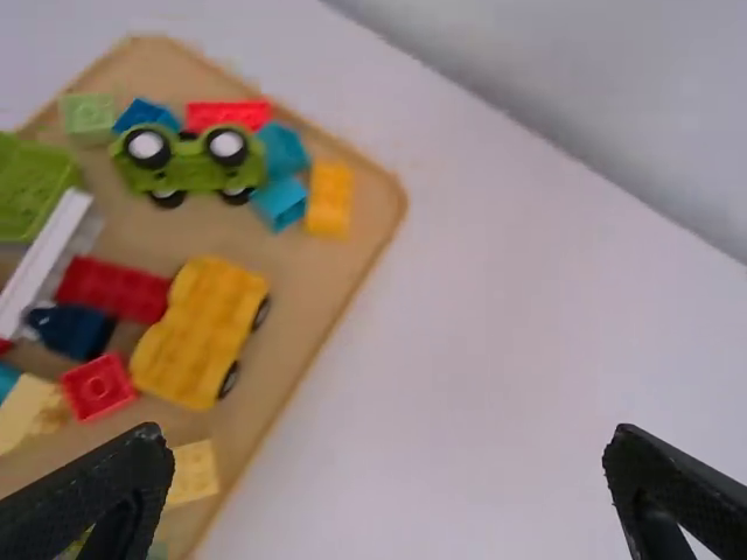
Q1. Give me a length estimate for the red block near (113, 288). Use mm.
A1. The physical length of the red block near (113, 288) comes to roughly 64mm.

Q2. Grasp planning: width of the yellow wheeled block near (199, 333) (mm)?
A2. The yellow wheeled block near (199, 333) is roughly 54mm across.

Q3. Is the red block near (113, 288)'s width bigger than 20mm?
A3. Yes

Q4. Can you estimate how long the yellow wheeled block near (199, 333) is (mm)?
A4. The physical length of the yellow wheeled block near (199, 333) comes to roughly 96mm.

Q5. How far is the green wheeled block near (187, 166) from me, looking through this camera (mm)?
A5. Looking through the camera, the green wheeled block near (187, 166) is about 298mm away.

